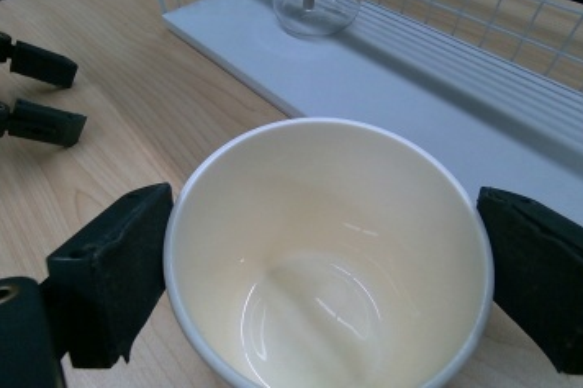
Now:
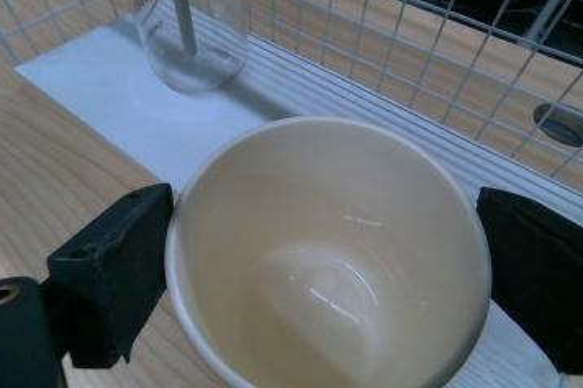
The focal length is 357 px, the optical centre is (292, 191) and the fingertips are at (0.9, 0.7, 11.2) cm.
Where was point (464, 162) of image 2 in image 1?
[563, 115]
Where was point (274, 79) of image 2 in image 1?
[380, 32]
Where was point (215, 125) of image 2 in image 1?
[322, 65]
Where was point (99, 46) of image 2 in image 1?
[230, 0]
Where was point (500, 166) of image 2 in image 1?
out of view
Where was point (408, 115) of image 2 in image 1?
[511, 67]
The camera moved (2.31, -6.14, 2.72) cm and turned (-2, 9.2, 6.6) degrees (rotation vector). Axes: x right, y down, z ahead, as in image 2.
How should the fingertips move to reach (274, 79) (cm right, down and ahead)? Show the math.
Same point in image 1: (380, 32)
Lens distortion: small
Without the rotation = (380, 32) rotated by (2, -9.2, -6.6) degrees = (303, 15)
Disparity in y = 15 - 79 = -64 px
Pixels from centre = 15 - 191 = -176 px
Depth = (focal length * move down - pixels from centre * move ahead) / disparity = (357 * (-6.14) - (-176) * 2.72) / (-64) = (-2191.98 - (-478.72)) / (-64) = -1713.26 / (-64) = 26.8 cm
Right of the camera = (x - centre x) * depth / focal length = (274 - 292) * 26.8 / 357 = -1.4 cm
Down from the camera = (y - centre y) * depth / focal length = (79 - 191) * 26.8 / 357 = -8.4 cm
From the fingertips = (right, down, depth) - fingertips = (-1.4, -8.4, 26.8) - (0.9, 0.7, 11.2) = (-2.3, -9.1, 15.6) cm
Between the fingers? no
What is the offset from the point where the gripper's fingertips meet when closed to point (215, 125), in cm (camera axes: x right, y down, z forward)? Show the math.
Same point in image 1: (322, 65)
Lens distortion: small
Without the rotation = (322, 65) rotated by (2, -9.2, -6.6) degrees = (249, 51)
Disparity in y = 51 - 125 = -74 px
Pixels from centre = 51 - 191 = -140 px
Depth = (focal length * move down - pixels from centre * move ahead) / disparity = (357 * (-6.14) - (-140) * 2.72) / (-74) = (-2191.98 - (-380.8)) / (-74) = -1811.18 / (-74) = 24.5 cm
Right of the camera = (x - centre x) * depth / focal length = (215 - 292) * 24.5 / 357 = -5.3 cm
Down from the camera = (y - centre y) * depth / focal length = (125 - 191) * 24.5 / 357 = -4.5 cm
From the fingertips = (right, down, depth) - fingertips = (-5.3, -4.5, 24.5) - (0.9, 0.7, 11.2) = (-6.2, -5.2, 13.3) cm
Between the fingers? no
